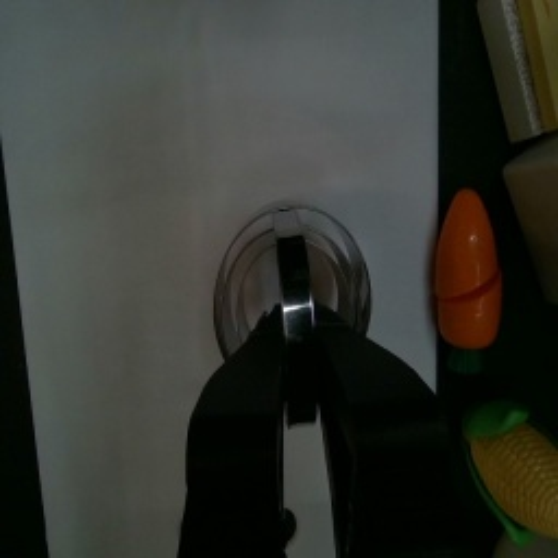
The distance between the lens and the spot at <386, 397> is 7.6 cm.
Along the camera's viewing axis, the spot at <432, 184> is 20.3 cm out.
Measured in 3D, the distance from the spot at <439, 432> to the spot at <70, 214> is 21.8 cm.
